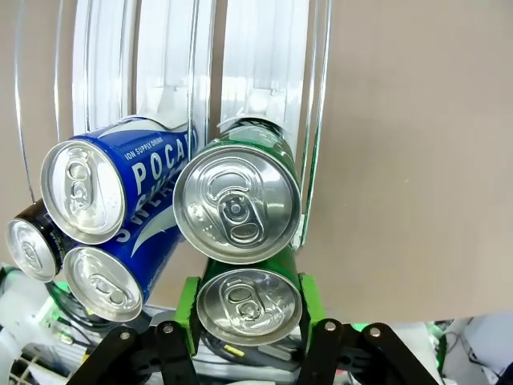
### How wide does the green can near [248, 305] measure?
1.8 in

